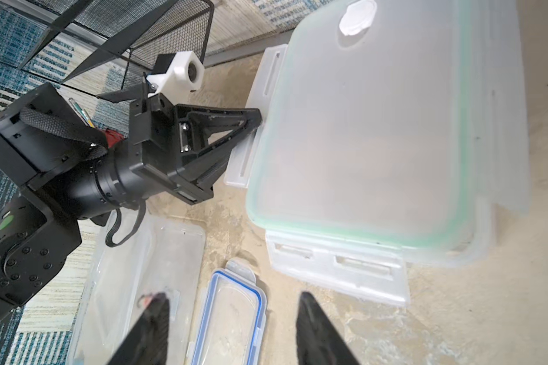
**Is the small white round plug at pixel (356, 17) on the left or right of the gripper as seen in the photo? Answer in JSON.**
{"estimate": "right"}

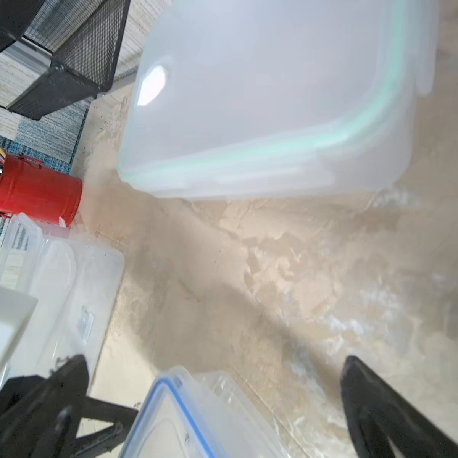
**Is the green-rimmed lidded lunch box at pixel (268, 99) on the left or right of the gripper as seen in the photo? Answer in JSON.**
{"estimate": "right"}

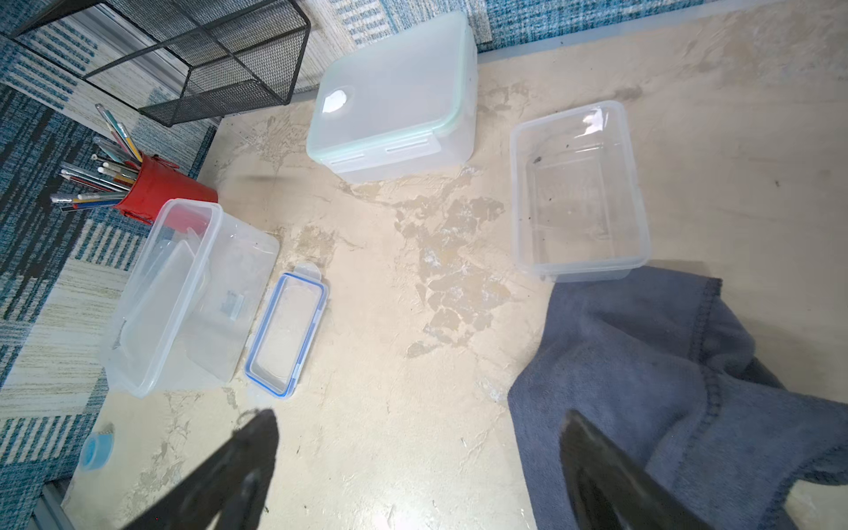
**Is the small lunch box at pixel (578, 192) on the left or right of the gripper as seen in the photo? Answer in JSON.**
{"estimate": "right"}

